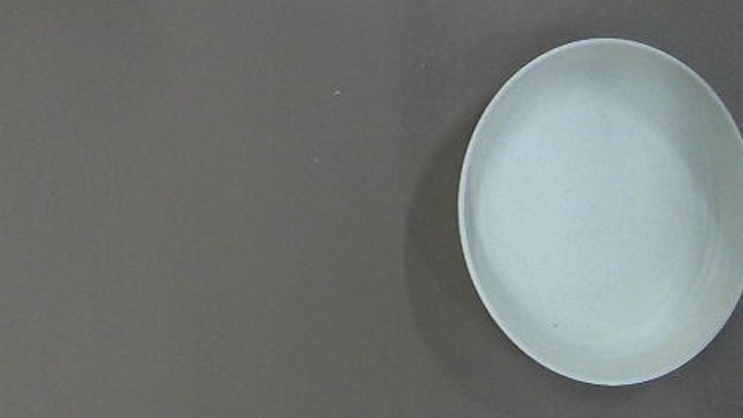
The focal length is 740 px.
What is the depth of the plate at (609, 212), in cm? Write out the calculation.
Real size ≈ 20.3 cm
Opposite edges: (608, 39), (608, 385)
Size in pixels = 385 − 39 = 346 px
Depth = focal length × real size ÷ size in pixels = 740 × 20.3 ÷ 346 = 43.4 cm
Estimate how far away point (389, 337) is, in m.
0.41
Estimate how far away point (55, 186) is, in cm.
37.3
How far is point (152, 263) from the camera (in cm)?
38.3
